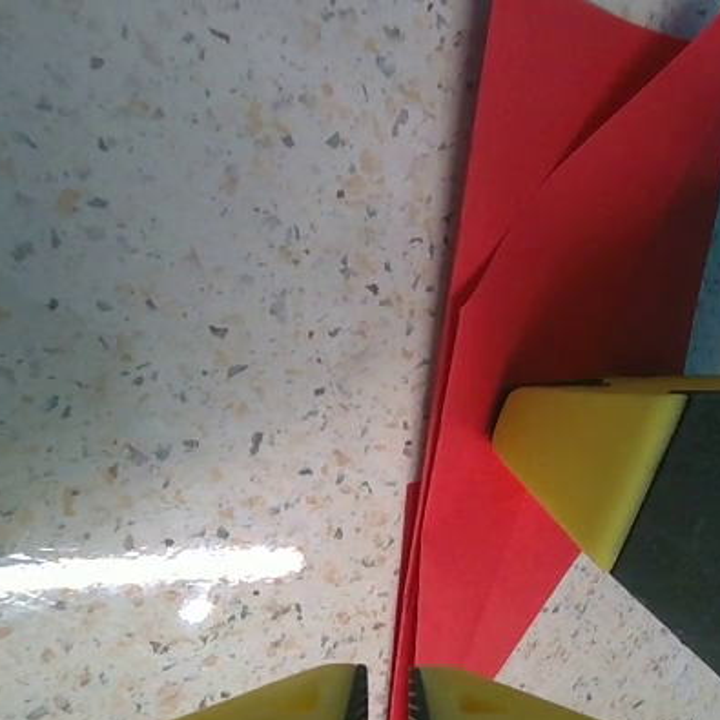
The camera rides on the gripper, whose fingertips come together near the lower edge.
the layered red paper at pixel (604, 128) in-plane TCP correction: right 4.5 cm, up 6.3 cm
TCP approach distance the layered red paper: 9.7 cm
